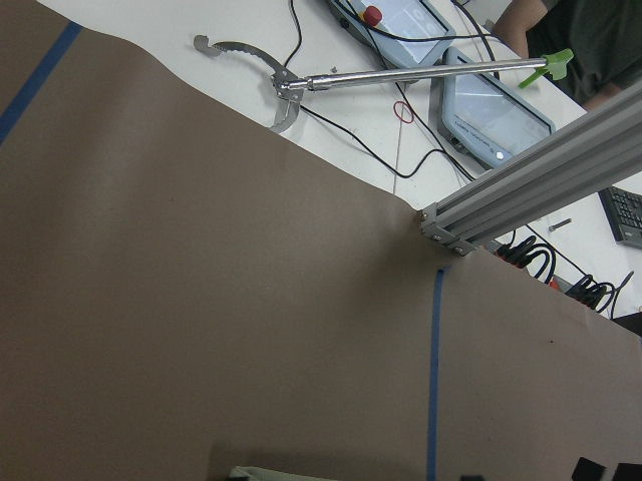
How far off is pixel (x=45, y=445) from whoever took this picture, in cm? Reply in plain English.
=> The camera sees pixel (x=45, y=445) at a depth of 26.4 cm.
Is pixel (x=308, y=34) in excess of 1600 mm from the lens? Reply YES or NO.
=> NO
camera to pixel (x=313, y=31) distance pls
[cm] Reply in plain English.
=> Pixel (x=313, y=31) appears at a camera distance of 71.0 cm.
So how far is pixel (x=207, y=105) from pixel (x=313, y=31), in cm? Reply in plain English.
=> The distance of pixel (x=207, y=105) from pixel (x=313, y=31) is about 36.9 cm.
